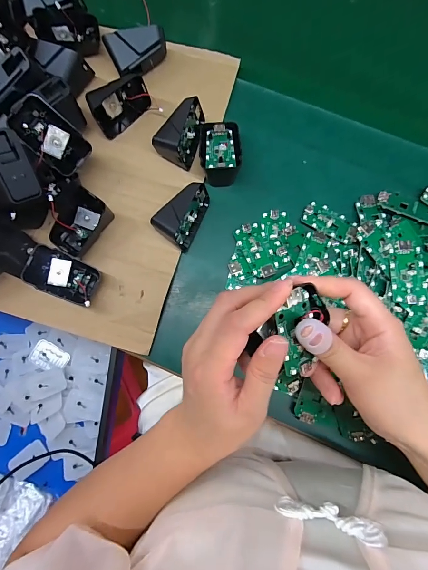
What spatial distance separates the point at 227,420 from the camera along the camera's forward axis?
0.665 ft

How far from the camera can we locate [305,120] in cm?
36.9

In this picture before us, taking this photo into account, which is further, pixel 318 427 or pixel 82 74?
pixel 82 74

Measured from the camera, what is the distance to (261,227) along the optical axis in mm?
356

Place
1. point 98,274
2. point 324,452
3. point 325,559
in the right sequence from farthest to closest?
1. point 98,274
2. point 324,452
3. point 325,559

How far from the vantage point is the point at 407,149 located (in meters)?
0.365

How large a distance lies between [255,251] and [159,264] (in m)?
0.107

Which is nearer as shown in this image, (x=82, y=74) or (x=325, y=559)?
(x=325, y=559)

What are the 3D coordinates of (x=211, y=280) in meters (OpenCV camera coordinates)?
(-0.003, -0.005, 0.351)

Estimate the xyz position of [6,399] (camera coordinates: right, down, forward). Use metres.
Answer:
(-0.389, 0.215, 0.590)

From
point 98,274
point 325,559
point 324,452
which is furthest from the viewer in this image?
point 98,274

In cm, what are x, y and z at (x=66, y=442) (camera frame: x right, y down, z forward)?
(-26.8, 28.6, 57.3)

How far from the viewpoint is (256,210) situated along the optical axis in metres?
0.362

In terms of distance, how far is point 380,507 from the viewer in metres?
0.209

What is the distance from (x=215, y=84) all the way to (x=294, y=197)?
167mm

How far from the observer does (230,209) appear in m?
0.362

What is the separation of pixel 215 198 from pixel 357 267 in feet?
0.568

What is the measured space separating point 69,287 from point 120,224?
90 mm

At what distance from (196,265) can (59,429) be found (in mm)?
438

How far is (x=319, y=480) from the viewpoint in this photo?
0.234 m

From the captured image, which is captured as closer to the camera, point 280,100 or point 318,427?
point 318,427

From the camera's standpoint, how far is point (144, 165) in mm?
374

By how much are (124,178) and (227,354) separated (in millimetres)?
270
